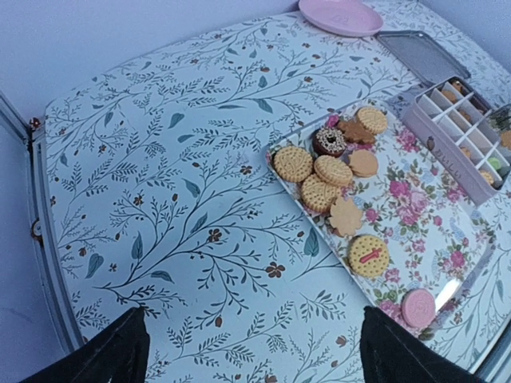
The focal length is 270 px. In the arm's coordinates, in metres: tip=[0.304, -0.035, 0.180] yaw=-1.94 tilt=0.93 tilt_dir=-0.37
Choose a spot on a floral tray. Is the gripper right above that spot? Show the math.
Floral tray: pixel (413, 205)
Going straight down, the gripper lands at: (254, 323)
Error right in the image ≈ 0.203 m
Error up in the image ≈ 0.126 m
Image right, in the arm's axes = (cos(yaw), sin(yaw)) = (cos(-1.94), sin(-1.94)) = (-0.361, -0.933)
Image up, in the arm's axes = (-sin(yaw), cos(yaw)) = (0.933, -0.361)
Move = error right * image right + error up * image up = 0.203 * (-0.361, -0.933) + 0.126 * (0.933, -0.361) = (0.044, -0.235) m
New position = tip + move = (0.304, -0.035) + (0.044, -0.235) = (0.348, -0.270) m
Length of the move = sqrt(0.044^2 + (-0.235)^2) = 0.239 m
Lined up (within 0.02 m)? 0.239 >= 0.02, so no
